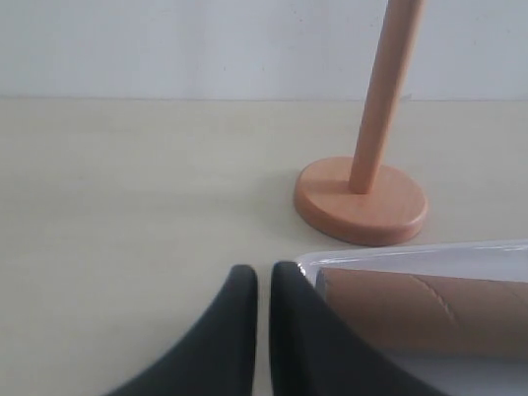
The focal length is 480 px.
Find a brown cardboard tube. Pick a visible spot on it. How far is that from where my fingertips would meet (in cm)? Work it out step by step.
Where the fingertips would meet: pixel (270, 320), depth ≈ 12.0 cm
Brown cardboard tube: pixel (400, 311), depth ≈ 30.5 cm
Forward = object depth - fingertip depth = 30.5 - 12.0 = 18.5 cm
Right of the fingertips ≈ 8.4 cm
Down from the fingertips ≈ 4.4 cm
Straight-line distance = √(forward² + right² + down²) = √(18.5² + 8.4² + 4.4²) = 20.8 cm
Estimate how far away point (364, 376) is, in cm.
6.8
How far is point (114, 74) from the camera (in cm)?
65.3
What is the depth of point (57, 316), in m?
0.346
